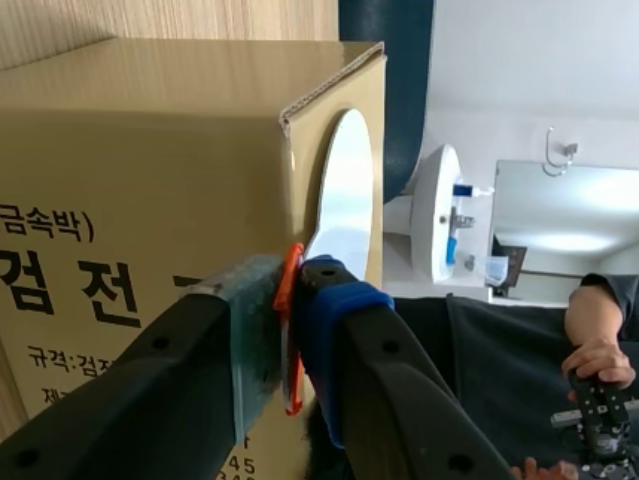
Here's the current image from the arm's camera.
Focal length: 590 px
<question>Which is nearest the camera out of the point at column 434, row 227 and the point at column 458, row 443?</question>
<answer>the point at column 458, row 443</answer>
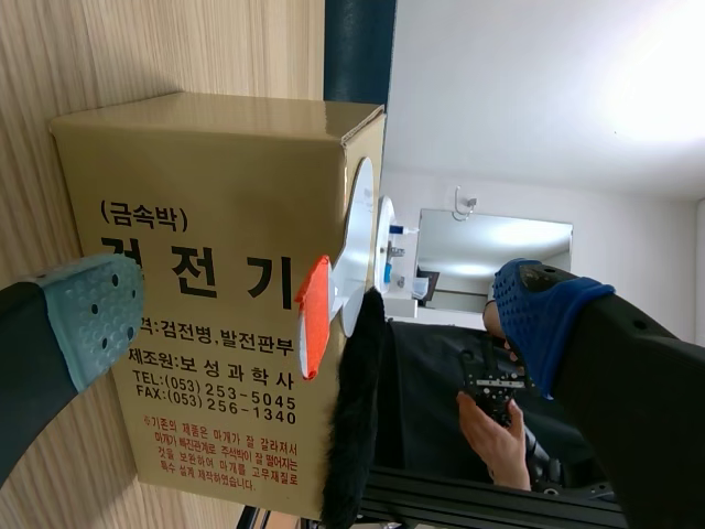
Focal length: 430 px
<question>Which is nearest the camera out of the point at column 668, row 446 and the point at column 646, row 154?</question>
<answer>the point at column 668, row 446</answer>
